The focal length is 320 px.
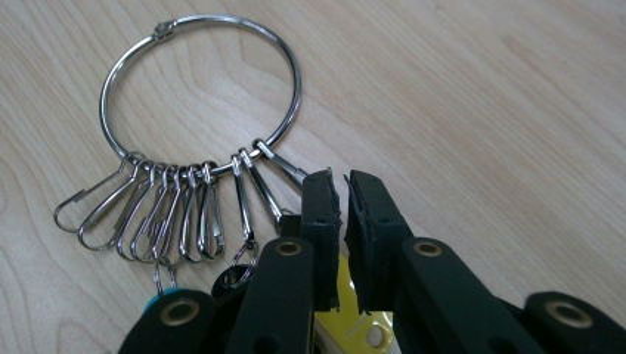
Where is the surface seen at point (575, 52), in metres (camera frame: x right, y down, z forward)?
(0.127, -0.060, 0.153)

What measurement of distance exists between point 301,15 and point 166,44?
67 mm

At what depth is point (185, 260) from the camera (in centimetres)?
11.6

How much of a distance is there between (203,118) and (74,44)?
0.255 feet

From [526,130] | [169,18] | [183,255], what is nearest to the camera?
[183,255]

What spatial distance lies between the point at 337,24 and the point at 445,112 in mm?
68

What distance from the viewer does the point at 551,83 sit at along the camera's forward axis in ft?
0.480

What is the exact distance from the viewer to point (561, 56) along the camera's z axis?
0.498 feet

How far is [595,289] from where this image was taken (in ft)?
0.379

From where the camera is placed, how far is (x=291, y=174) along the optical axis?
128 mm

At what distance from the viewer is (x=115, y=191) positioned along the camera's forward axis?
0.125 meters

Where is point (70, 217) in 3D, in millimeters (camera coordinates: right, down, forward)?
(-93, 15, 122)

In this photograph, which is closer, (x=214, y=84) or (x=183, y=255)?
(x=183, y=255)

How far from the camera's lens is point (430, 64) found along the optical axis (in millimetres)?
150

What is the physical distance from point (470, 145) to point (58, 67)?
189 mm

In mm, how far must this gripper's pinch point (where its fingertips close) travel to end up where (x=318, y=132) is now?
37

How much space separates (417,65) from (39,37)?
0.181 m

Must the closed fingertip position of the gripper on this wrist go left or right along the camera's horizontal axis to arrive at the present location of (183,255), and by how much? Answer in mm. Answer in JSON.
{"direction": "left", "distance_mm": 55}

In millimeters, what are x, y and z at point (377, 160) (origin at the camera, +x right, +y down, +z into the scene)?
(27, -7, 132)

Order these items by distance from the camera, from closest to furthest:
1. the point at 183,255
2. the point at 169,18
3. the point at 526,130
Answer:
the point at 183,255
the point at 526,130
the point at 169,18

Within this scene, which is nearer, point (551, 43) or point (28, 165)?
point (28, 165)

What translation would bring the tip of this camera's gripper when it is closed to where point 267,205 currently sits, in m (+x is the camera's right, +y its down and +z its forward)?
(-0.026, 0.003, 0.011)

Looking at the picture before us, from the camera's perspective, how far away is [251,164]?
128mm

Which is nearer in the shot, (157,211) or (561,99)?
(157,211)

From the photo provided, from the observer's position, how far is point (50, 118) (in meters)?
0.138

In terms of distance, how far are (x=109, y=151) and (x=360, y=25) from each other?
128mm

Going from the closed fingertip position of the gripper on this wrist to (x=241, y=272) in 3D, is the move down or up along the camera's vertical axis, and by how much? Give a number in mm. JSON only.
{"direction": "down", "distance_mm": 24}
